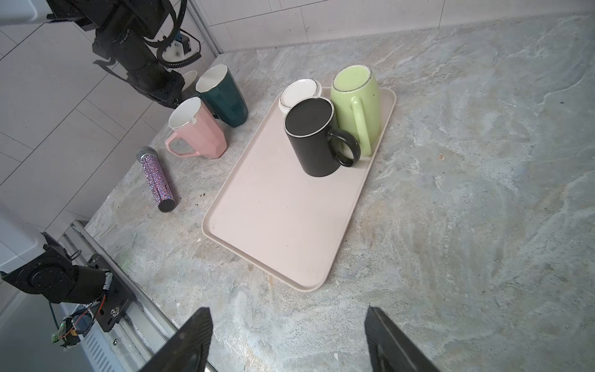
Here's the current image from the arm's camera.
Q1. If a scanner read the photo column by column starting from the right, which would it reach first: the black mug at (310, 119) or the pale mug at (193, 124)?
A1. the black mug

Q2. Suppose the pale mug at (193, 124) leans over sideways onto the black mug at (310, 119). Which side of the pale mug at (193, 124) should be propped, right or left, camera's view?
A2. right

